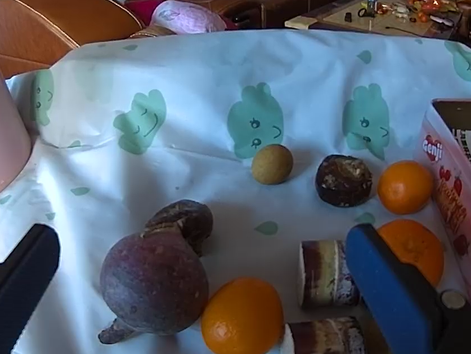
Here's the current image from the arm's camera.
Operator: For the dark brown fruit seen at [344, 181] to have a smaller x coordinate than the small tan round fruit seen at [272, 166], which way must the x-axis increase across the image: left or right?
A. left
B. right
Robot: A
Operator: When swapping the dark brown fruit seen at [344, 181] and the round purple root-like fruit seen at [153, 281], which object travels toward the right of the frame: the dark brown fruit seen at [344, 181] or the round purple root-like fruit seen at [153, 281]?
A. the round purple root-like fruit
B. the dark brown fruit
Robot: A
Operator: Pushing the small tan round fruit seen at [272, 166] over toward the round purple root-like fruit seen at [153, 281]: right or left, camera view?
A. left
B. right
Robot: A
